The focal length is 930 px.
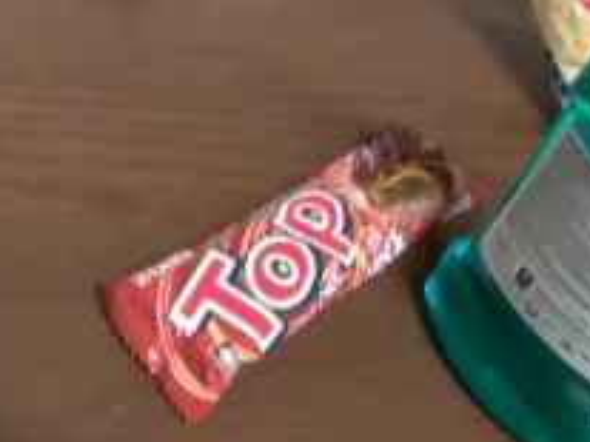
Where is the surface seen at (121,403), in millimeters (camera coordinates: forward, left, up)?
(284, 54, -56)

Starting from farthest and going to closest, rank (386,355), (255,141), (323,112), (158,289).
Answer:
(323,112) → (255,141) → (386,355) → (158,289)

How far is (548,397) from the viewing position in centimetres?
31.8

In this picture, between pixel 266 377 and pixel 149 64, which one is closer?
pixel 266 377

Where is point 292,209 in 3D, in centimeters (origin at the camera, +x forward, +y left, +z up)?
(34.3, 0.3, 0.4)

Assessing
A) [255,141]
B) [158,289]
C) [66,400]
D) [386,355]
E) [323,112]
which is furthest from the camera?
[323,112]

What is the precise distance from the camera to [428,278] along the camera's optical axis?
1.222ft

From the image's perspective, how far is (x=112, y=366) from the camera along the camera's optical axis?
291 millimetres

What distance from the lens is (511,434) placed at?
0.332 m

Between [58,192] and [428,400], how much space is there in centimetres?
14.7

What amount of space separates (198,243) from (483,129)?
0.172m

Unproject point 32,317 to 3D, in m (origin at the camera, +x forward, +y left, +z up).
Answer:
(0.292, 0.085, -0.032)

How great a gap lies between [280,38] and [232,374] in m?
0.208

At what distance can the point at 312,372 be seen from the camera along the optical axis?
1.050 ft

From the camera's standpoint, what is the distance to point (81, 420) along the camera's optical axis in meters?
0.274

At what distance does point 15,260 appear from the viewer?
30.5 centimetres

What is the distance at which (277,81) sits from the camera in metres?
0.428

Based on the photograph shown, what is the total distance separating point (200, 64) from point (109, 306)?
0.515 ft

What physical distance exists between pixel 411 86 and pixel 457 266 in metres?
0.144

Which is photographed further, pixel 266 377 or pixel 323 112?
pixel 323 112

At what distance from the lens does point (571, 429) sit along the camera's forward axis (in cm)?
31.7

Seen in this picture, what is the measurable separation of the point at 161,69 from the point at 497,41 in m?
0.197

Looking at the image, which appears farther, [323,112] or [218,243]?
[323,112]
